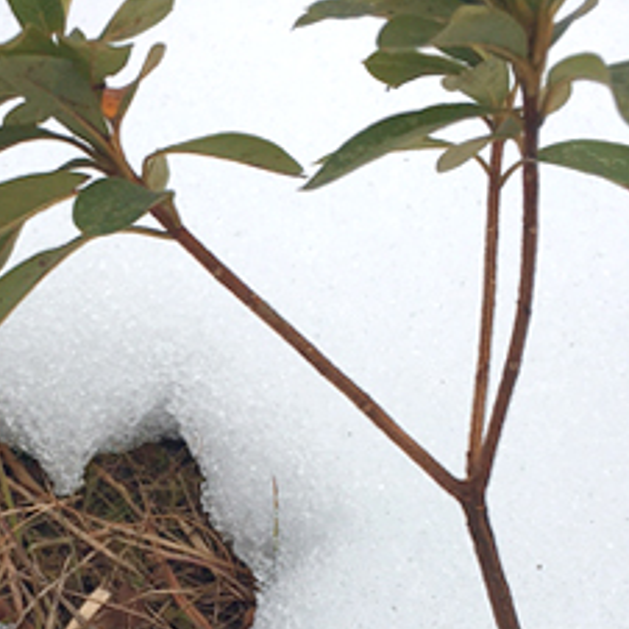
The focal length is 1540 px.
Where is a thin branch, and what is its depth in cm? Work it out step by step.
Pixel: (524, 282)
Edge pixels: (485, 482), (538, 96)
Size in pixels = √((538 - 485)² + (482 - 96)²) = 390 px
True size ≈ 13.8 cm
Distance = focal length · true size / size in pixels = 1540 · 13.8 / 390 = 54.5 cm
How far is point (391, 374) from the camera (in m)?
0.77
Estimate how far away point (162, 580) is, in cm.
76.7
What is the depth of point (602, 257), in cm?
80.4
